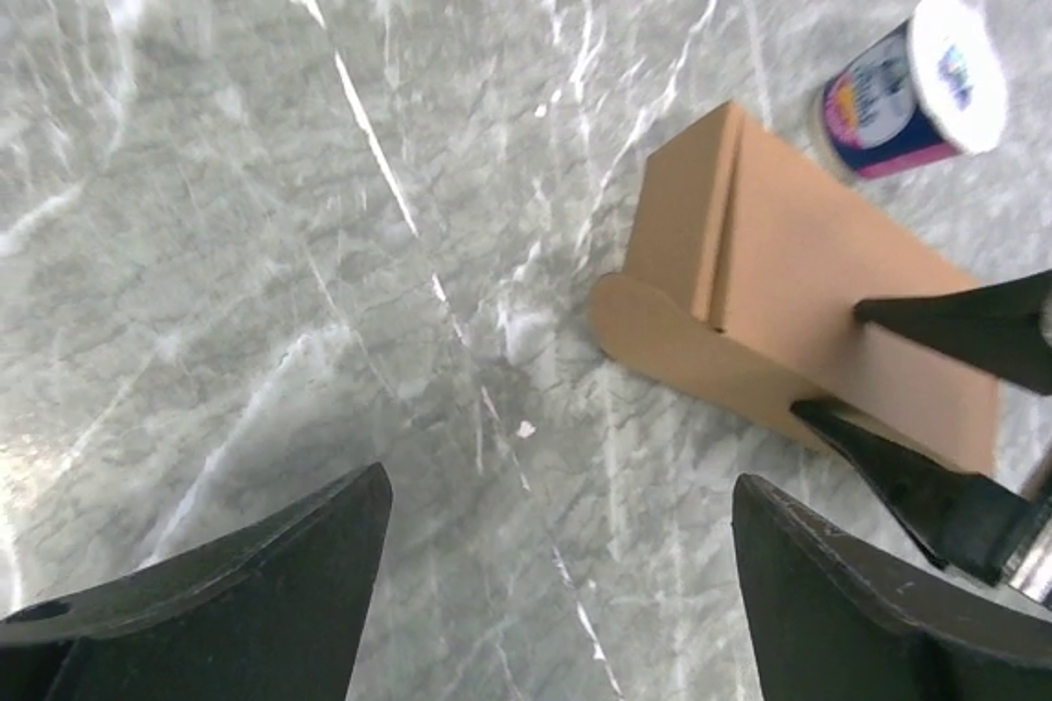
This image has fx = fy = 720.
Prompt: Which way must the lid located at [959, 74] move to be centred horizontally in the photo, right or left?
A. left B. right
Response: A

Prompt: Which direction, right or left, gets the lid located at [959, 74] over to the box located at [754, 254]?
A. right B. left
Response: B

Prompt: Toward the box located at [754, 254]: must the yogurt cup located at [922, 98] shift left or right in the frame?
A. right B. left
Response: B

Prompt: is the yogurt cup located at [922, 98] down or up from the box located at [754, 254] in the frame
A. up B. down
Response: A

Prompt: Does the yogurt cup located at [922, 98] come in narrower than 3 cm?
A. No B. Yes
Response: A

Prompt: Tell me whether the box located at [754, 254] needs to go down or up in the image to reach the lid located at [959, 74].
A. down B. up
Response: B

